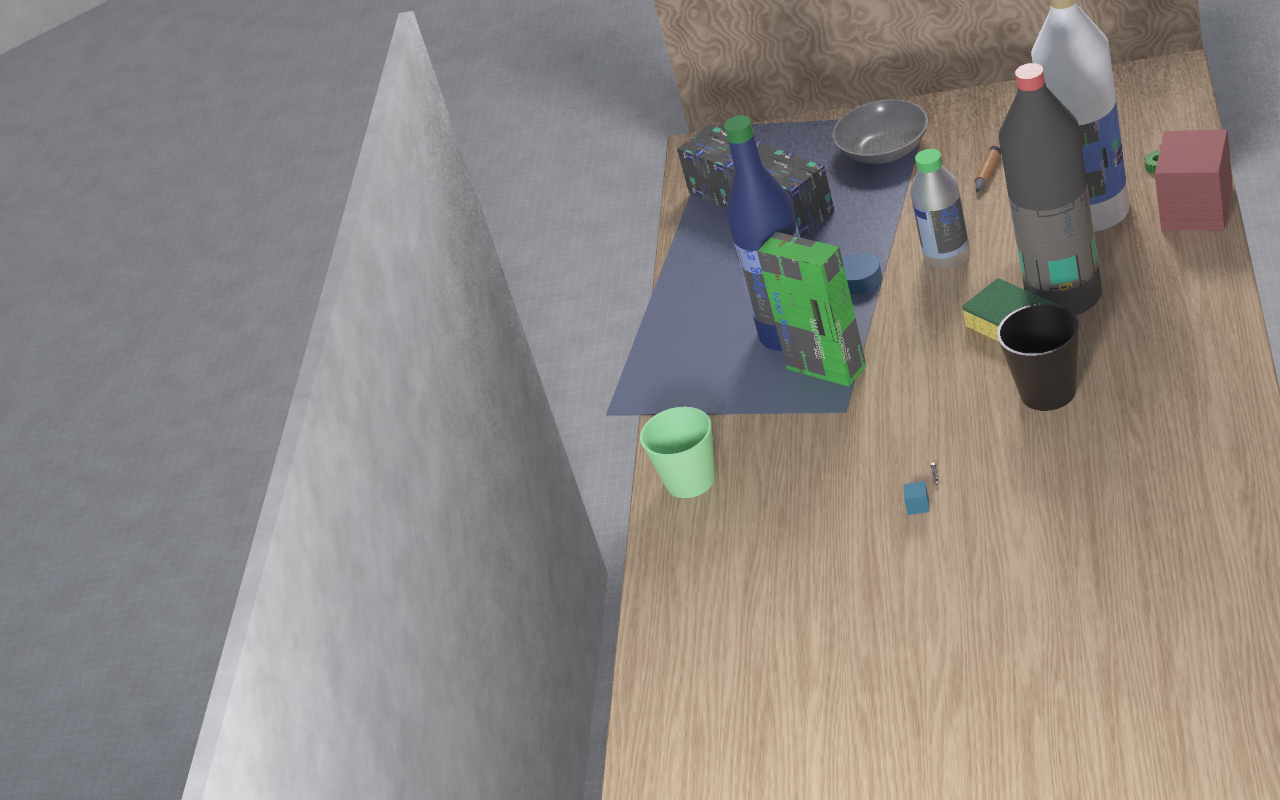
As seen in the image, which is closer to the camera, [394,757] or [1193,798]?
[1193,798]

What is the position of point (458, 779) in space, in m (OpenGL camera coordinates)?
(-0.219, -0.458, -2.803)

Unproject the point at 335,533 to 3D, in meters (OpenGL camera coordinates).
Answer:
(-0.327, -0.144, -2.494)

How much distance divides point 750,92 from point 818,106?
0.10 metres

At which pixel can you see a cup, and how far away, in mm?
(1042,354), 2490 mm

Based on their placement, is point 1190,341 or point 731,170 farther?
point 731,170

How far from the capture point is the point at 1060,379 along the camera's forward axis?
2.52 metres

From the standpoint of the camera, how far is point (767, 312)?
2711 millimetres

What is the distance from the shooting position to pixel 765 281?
2632 millimetres

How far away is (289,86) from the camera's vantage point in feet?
16.99

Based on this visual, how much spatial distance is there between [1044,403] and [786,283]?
31.7cm

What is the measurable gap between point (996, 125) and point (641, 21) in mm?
2137

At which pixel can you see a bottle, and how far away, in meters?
(1089, 101), 2.663 meters

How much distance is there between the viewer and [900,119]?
3026mm

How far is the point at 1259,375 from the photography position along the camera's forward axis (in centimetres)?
252.0

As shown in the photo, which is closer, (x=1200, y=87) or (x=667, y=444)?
(x=667, y=444)

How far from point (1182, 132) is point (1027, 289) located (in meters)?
0.28

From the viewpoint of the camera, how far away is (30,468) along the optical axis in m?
4.32

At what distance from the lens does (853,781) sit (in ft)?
7.30
